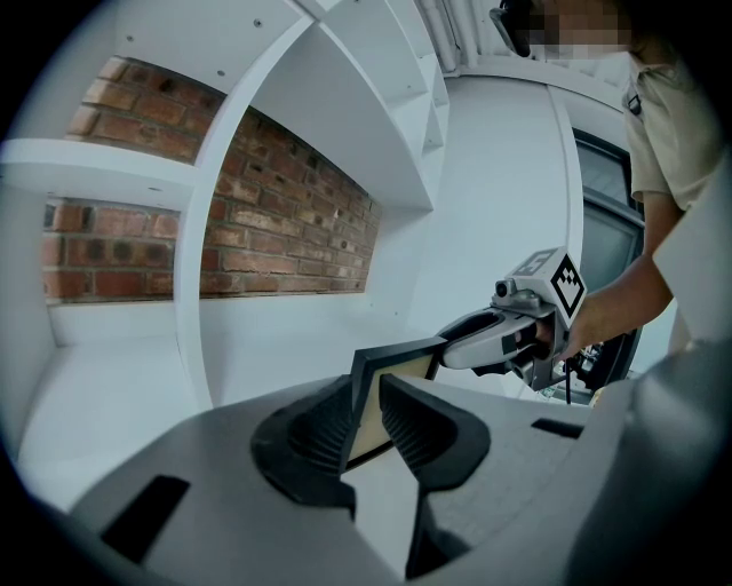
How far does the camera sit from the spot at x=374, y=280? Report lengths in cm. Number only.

82.0

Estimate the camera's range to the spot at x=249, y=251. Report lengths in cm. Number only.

41.1

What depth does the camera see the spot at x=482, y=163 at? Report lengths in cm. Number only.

55.5

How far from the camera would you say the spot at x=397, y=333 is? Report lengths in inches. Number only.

24.6

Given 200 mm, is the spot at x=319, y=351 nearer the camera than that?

No.

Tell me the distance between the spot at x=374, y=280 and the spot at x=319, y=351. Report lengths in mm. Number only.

498

